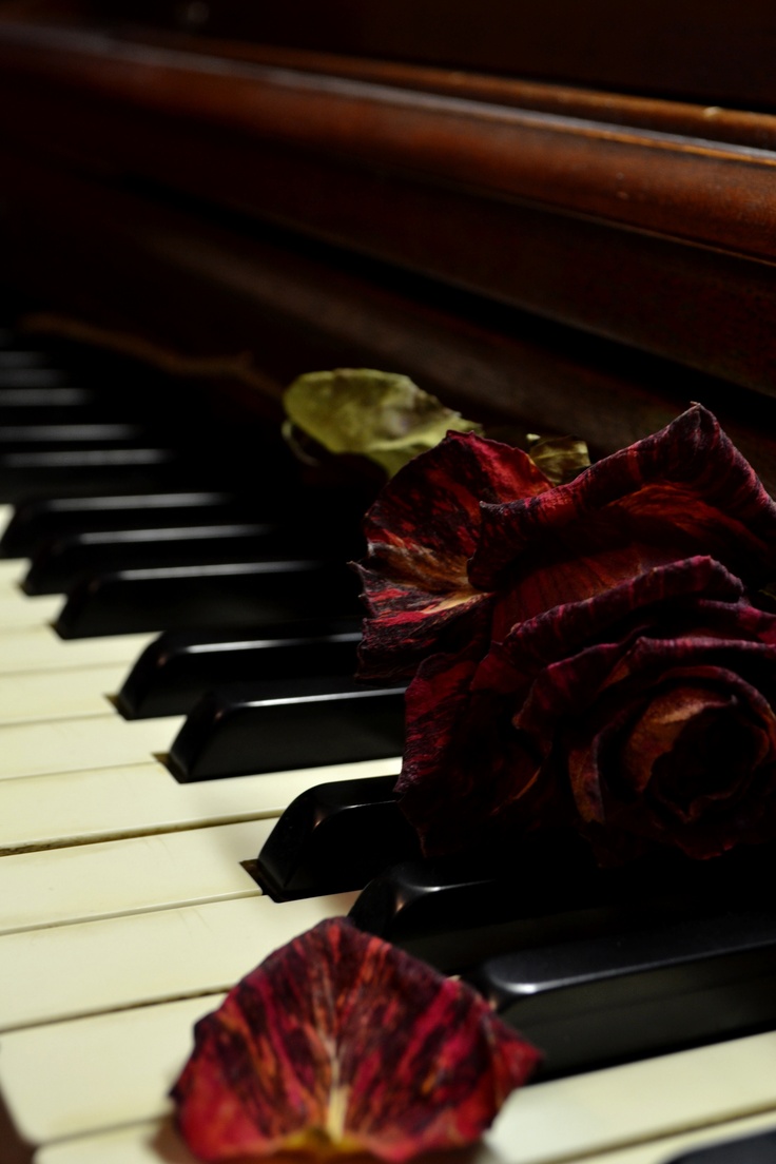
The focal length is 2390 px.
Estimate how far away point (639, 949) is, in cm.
30.7
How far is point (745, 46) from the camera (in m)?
0.428
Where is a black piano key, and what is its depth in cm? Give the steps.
Position in the image: (206, 597)
Opposite edges: (62, 608), (357, 585)
Span in pixels = sqrt((357 - 62)**2 + (608 - 585)**2) = 296 px
True span ~ 5.5 cm
Distance from the camera = focal length * true span / span in pixels = 2390 * 5.5 / 296 = 44.4 cm
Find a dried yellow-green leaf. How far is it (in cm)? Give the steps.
Position in the image: (371, 414)
Opposite edges: (283, 399), (479, 431)
Span in pixels = sqrt((479 - 283)**2 + (431 - 399)**2) = 199 px
True span ~ 3.5 cm
Distance from the camera = focal length * true span / span in pixels = 2390 * 3.5 / 199 = 42.0 cm
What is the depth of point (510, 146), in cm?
42.5
